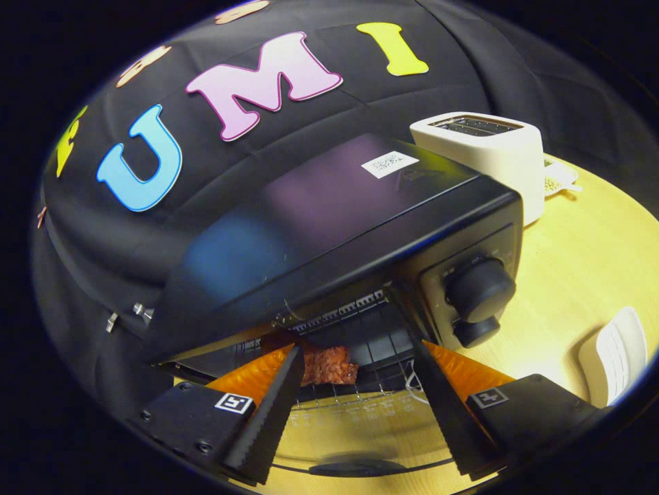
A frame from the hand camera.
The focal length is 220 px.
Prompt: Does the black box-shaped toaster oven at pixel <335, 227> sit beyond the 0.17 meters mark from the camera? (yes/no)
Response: no

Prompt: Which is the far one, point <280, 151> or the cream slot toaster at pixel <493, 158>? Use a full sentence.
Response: Between point <280, 151> and the cream slot toaster at pixel <493, 158>, the one lying at greater depth is point <280, 151>.

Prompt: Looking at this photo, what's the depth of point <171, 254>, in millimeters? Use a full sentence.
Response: From the lens, point <171, 254> is about 599 millimeters away.

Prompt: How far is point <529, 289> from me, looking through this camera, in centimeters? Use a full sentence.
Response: In camera coordinates, point <529, 289> has a depth of 17.3 centimeters.

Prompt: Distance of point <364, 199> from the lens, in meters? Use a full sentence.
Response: The estimated depth of point <364, 199> from the camera is 0.114 meters.

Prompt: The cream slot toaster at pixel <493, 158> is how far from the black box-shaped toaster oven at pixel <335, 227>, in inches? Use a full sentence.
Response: The actual distance between the black box-shaped toaster oven at pixel <335, 227> and the cream slot toaster at pixel <493, 158> is close to 7.9 inches.

